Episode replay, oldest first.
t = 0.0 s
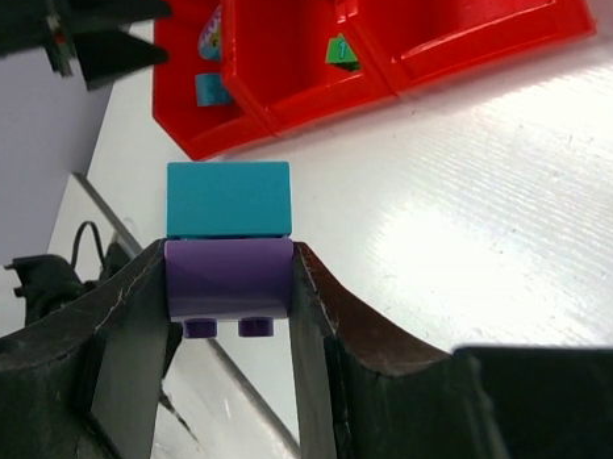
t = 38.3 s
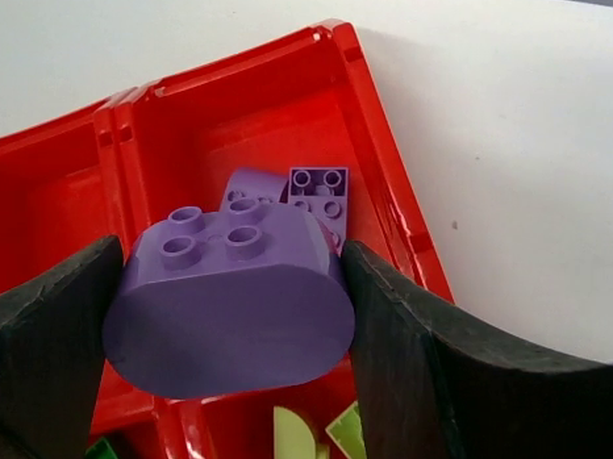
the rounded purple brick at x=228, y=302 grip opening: 6 centimetres
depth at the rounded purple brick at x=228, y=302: 12 centimetres
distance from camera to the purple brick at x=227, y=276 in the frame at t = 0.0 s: 13 centimetres
